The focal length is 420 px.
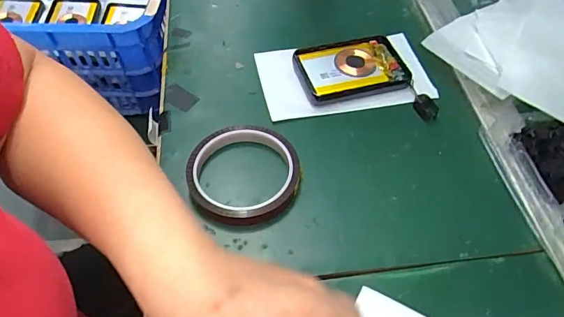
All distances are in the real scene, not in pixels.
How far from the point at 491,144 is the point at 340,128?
5.39 inches

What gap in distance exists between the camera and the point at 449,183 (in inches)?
14.00

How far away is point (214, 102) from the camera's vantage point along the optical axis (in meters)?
0.410

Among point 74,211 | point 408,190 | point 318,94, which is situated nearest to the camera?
point 74,211

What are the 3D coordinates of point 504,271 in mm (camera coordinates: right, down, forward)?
(163, 83, 305)

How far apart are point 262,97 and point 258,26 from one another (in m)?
0.109

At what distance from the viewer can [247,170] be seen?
36.3cm

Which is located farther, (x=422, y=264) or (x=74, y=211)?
(x=422, y=264)

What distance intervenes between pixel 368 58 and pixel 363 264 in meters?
0.219

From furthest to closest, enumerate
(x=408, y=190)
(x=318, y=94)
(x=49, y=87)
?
(x=318, y=94)
(x=408, y=190)
(x=49, y=87)

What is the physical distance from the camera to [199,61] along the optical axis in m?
0.443

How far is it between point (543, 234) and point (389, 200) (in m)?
0.119

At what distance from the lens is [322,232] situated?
326mm

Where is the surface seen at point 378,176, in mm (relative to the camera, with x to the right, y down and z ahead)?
(83, 15, 355)

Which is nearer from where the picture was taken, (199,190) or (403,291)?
(403,291)

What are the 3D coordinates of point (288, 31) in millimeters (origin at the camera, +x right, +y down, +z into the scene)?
(7, -144, 470)

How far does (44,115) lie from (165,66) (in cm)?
18.4

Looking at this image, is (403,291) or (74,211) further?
(403,291)

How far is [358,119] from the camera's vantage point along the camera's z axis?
396mm

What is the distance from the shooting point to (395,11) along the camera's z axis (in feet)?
1.620

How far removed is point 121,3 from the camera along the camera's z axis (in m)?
0.675

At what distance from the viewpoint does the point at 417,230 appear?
327mm

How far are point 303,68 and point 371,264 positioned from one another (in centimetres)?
20.9
